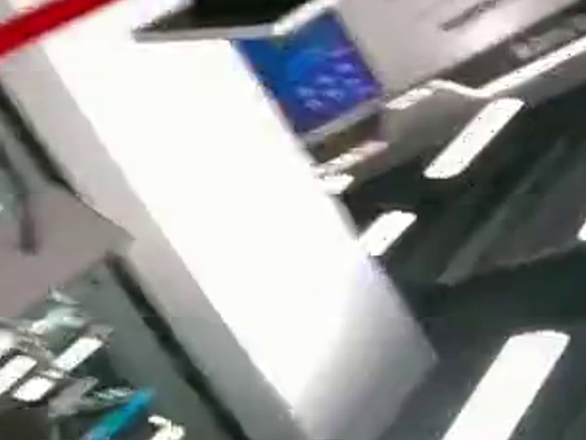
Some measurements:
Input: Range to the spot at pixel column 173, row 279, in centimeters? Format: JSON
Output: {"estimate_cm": 355}
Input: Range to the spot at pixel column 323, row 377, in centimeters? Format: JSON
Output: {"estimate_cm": 372}
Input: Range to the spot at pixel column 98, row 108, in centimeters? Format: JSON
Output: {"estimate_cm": 334}
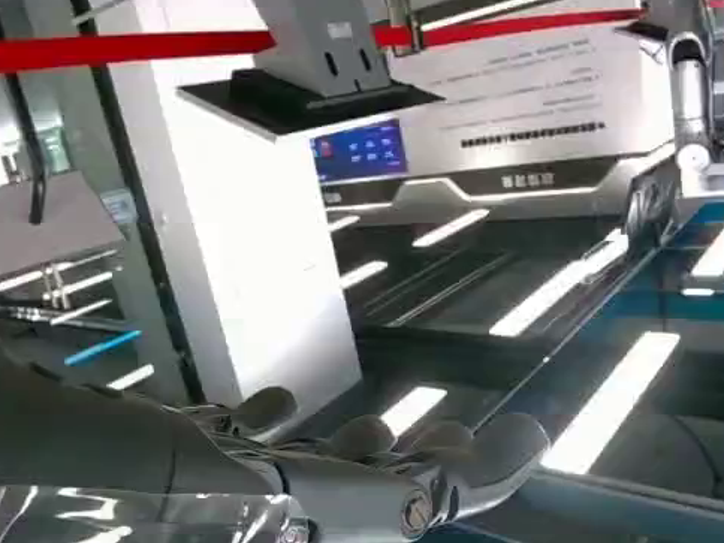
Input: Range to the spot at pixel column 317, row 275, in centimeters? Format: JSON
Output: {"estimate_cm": 390}
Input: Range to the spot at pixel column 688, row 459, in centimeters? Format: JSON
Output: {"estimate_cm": 282}
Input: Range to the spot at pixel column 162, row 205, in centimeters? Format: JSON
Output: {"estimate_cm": 346}
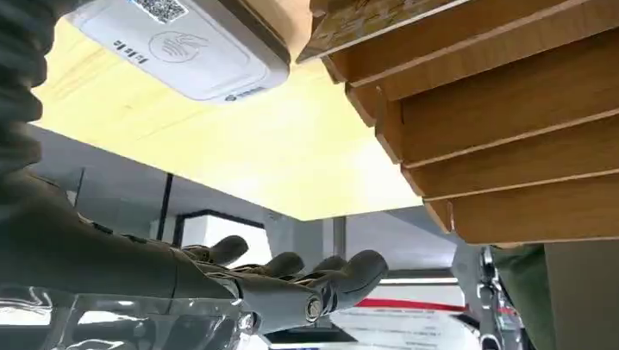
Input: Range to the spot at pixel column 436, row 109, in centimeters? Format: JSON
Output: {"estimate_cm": 17}
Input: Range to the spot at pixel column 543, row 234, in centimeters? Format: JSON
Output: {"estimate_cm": 18}
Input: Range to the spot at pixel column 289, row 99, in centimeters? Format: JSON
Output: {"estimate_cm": 33}
